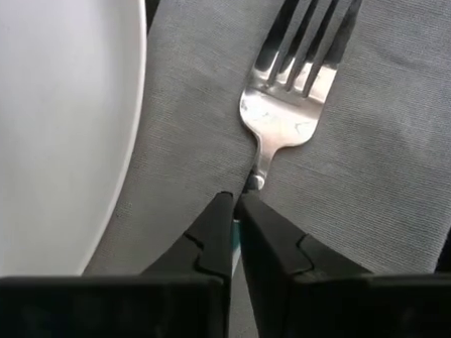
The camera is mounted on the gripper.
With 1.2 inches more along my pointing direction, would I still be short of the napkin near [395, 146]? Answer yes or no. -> No
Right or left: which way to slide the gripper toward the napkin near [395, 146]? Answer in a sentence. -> Pretty sure it's right.
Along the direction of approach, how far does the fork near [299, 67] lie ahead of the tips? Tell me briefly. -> The fork near [299, 67]: 0.9 inches.
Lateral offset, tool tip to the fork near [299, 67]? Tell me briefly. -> 0.8 inches right, approximately.
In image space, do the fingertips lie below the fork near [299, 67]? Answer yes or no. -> Yes.
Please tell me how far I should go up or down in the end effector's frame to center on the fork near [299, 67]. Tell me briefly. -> About 1.7 inches up.
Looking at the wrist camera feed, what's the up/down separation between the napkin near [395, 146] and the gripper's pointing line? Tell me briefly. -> Estimate: 0.7 inches up.
